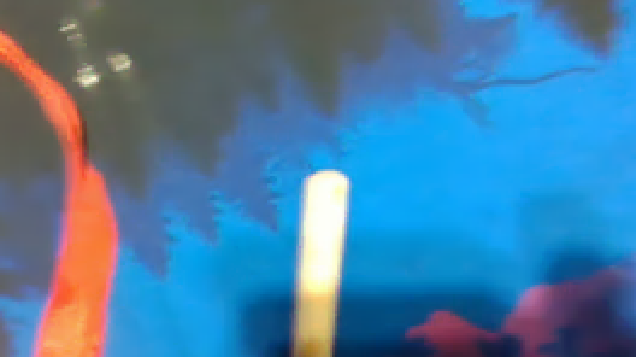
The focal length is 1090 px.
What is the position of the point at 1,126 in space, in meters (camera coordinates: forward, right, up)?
(0.412, -0.122, 0.021)

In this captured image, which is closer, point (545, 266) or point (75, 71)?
point (75, 71)

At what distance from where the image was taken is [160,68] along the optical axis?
421mm

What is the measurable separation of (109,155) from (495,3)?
0.529 feet

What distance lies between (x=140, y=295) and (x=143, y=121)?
0.223 feet

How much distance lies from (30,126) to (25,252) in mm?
49

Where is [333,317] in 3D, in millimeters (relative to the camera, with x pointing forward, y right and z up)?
(433, 6, -55)

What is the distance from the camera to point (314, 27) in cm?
43.0

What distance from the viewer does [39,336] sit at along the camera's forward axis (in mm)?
415

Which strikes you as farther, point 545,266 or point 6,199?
point 545,266

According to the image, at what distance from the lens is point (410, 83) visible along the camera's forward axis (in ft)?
1.432

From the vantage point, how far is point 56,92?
16.21 inches

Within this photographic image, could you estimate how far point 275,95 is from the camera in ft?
1.405

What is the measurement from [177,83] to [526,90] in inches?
5.38

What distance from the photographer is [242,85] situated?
1.398ft

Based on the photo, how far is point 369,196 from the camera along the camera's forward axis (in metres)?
0.435

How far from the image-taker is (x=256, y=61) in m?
0.427

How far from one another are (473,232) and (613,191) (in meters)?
0.057

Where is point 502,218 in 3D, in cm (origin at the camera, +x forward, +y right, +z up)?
(44.3, 7.2, -1.6)

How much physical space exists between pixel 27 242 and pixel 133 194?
0.046m
